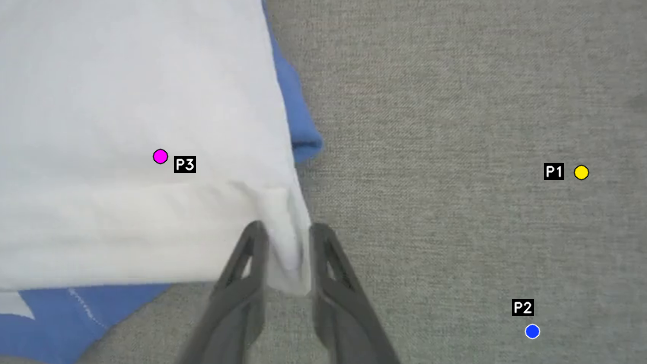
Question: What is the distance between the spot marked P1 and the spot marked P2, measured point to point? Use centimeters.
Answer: 6.0

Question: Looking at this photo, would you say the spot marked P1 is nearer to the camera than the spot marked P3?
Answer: no

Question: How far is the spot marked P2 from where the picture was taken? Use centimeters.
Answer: 14.0

